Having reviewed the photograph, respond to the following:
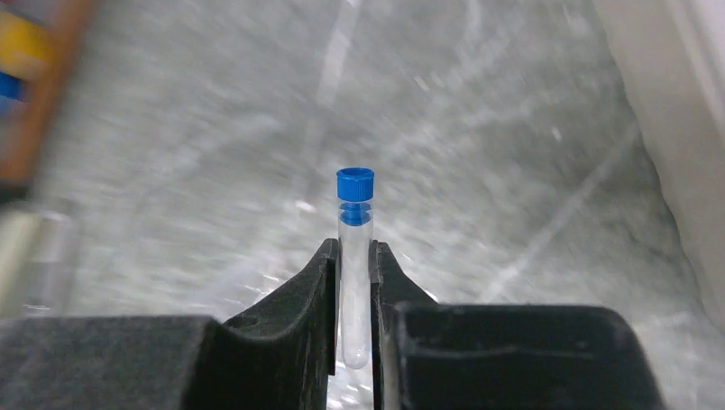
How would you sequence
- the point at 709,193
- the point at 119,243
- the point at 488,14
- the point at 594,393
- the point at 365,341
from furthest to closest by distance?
the point at 119,243, the point at 488,14, the point at 709,193, the point at 365,341, the point at 594,393

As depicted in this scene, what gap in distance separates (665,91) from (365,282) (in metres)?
0.189

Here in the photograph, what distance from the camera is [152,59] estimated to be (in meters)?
0.357

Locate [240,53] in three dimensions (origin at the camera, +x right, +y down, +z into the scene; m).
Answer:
(-0.100, -0.125, 0.323)

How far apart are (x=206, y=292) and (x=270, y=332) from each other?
11.27 inches

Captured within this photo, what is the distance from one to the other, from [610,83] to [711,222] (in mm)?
93

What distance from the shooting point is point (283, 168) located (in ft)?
0.999

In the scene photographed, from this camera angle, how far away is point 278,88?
0.309 metres

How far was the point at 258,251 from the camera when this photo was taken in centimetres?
30.9

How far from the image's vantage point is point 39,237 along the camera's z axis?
35.9 centimetres

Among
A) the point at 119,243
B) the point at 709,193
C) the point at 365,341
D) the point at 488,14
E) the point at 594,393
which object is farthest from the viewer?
the point at 119,243

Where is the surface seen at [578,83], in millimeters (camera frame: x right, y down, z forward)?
(132, -74, 233)

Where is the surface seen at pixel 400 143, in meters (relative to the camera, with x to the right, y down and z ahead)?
(0.027, -0.043, 0.272)

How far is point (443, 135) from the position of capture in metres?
0.262

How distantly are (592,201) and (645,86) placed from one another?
6.9cm

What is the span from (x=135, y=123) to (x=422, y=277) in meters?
0.294

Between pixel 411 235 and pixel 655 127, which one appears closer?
pixel 655 127

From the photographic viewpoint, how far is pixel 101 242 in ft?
1.218

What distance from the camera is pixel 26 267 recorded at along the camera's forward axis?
14.02 inches

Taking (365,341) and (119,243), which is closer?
(365,341)

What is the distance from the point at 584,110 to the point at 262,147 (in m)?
0.229

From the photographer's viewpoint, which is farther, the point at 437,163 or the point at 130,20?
the point at 130,20

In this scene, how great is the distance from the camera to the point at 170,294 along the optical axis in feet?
1.112
